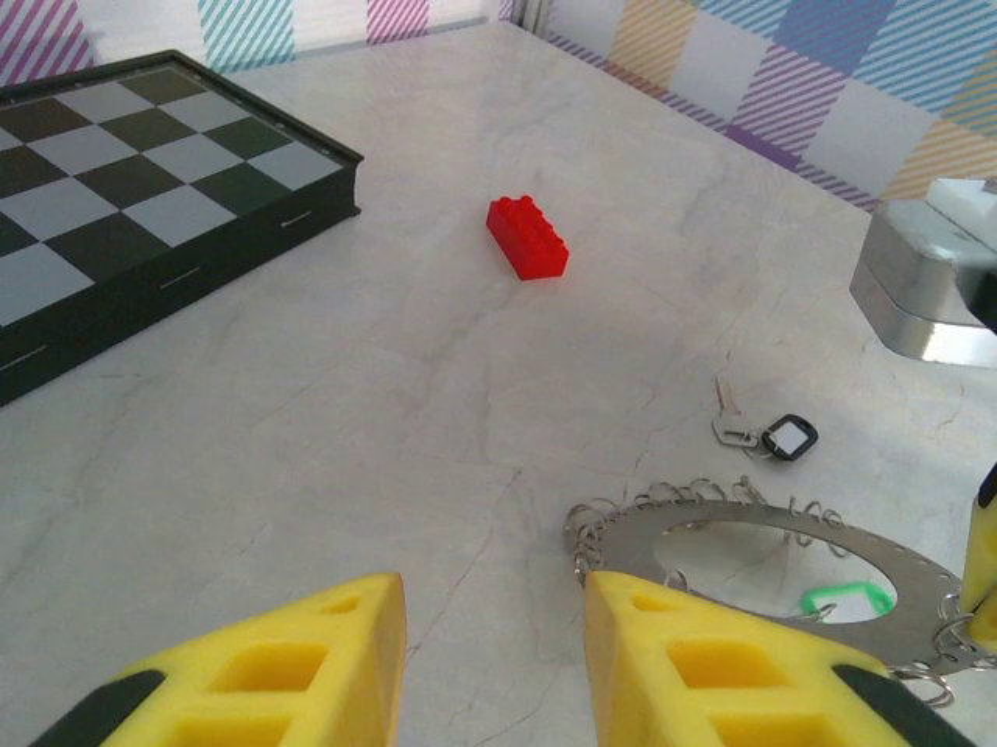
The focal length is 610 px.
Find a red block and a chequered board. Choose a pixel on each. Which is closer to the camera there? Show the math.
Red block: at (535, 249), depth ≈ 39.1 cm
Chequered board: at (122, 170), depth ≈ 33.2 cm
Depths: 33.2 < 39.1
Answer: chequered board
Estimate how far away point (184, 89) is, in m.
0.40
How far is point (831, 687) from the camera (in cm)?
6.0
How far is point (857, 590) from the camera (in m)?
0.29
